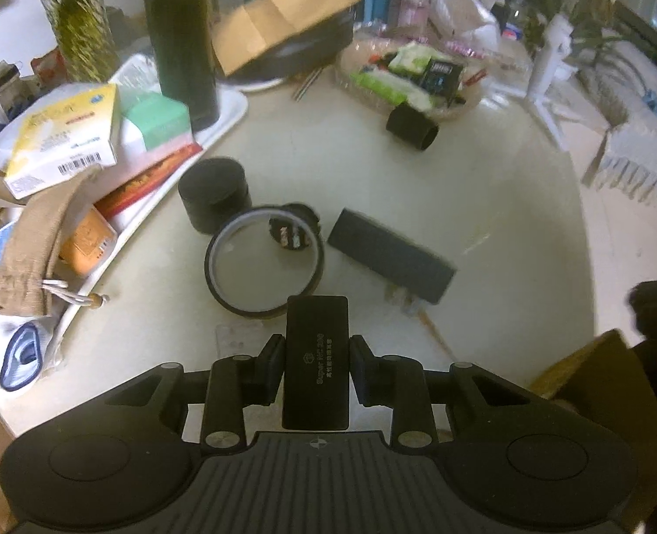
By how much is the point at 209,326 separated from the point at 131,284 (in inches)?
3.25

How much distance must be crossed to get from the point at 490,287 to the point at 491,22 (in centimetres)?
55.2

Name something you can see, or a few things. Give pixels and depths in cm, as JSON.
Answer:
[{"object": "yellow carton", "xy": [64, 143], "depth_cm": 18.8}, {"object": "tall black flask", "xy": [183, 51], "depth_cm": 25.4}, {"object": "table", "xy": [474, 187], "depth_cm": 32.0}, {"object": "beige drawstring pouch", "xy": [43, 244], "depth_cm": 15.8}]

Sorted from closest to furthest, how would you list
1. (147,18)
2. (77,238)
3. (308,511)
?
1. (308,511)
2. (77,238)
3. (147,18)

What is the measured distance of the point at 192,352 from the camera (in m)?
0.212

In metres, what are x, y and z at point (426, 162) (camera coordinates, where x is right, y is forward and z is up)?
(0.108, 0.333, 0.114)

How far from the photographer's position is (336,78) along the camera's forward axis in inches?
16.31

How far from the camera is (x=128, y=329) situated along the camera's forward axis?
0.707 feet

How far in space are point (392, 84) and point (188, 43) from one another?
0.246 m

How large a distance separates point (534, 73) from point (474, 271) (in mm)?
416

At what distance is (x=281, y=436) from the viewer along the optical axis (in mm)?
62

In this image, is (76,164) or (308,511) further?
(76,164)

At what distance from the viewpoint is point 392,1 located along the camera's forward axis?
1.606 feet

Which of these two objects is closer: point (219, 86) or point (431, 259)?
point (431, 259)

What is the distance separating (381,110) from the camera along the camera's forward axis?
0.379 metres

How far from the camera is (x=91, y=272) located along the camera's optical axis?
211mm

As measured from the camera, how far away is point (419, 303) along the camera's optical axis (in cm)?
24.3

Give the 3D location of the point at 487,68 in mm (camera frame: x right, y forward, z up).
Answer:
(313, 493, 385)
